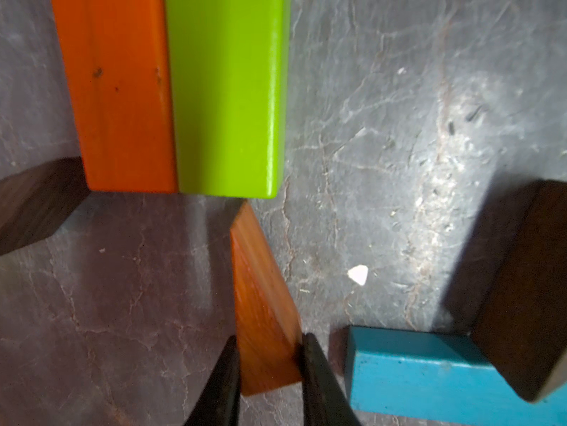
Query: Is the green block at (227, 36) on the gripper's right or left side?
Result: Left.
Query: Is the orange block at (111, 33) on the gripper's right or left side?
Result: Left.
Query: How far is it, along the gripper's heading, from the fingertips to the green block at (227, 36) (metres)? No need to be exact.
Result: Roughly 0.01 metres.
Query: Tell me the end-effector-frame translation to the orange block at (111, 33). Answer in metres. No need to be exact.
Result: Left: 0.04 metres, up: 0.10 metres, forward: 0.01 metres.
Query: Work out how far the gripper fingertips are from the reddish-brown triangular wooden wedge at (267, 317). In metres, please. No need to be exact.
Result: Roughly 0.03 metres.
